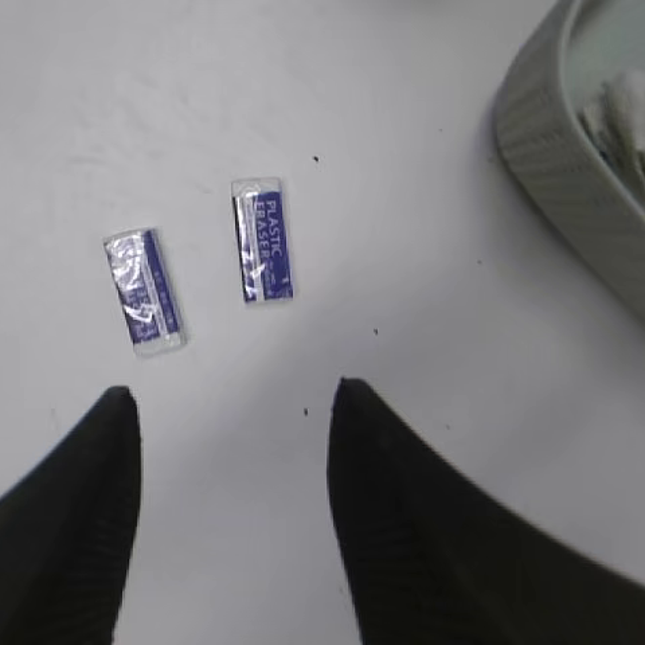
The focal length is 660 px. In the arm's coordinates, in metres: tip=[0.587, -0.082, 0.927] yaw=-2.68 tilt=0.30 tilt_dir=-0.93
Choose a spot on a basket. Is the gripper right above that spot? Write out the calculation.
Basket: pixel (586, 40)
Where the gripper would land: (248, 310)
Offset right in the image ≈ 0.130 m
Offset up in the image ≈ 0.105 m
Image right, in the arm's axes = (cos(yaw), sin(yaw)) = (cos(-2.68), sin(-2.68)) = (-0.895, -0.445)
Image up, in the arm's axes = (-sin(yaw), cos(yaw)) = (0.445, -0.895)
Move = offset right × image right + offset up × image up = 0.130 × (-0.895, -0.445) + 0.105 × (0.445, -0.895) = (-0.070, -0.152) m
Target = tip + move = (0.587, -0.082) + (-0.070, -0.152) = (0.517, -0.234) m
Distance to move = √((-0.070)² + (-0.152)²) = 0.167 m
Lined up (within 0.02 m)? 0.167 ≥ 0.02, so no
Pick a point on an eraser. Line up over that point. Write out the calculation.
Eraser: pixel (148, 301)
Where the gripper would land: (248, 310)
Offset right in the image ≈ -0.039 m
Offset up in the image ≈ 0.005 m
Image right, in the arm's axes = (cos(yaw), sin(yaw)) = (cos(-2.68), sin(-2.68)) = (-0.895, -0.445)
Image up, in the arm's axes = (-sin(yaw), cos(yaw)) = (0.445, -0.895)
Move = offset right × image right + offset up × image up = -0.039 × (-0.895, -0.445) + 0.005 × (0.445, -0.895) = (0.037, 0.013) m
Target = tip + move = (0.587, -0.082) + (0.037, 0.013) = (0.624, -0.069) m
Distance to move = √(0.037² + 0.013²) = 0.039 m
Already lined up (within 0.02 m)? 0.039 ≥ 0.02, so no
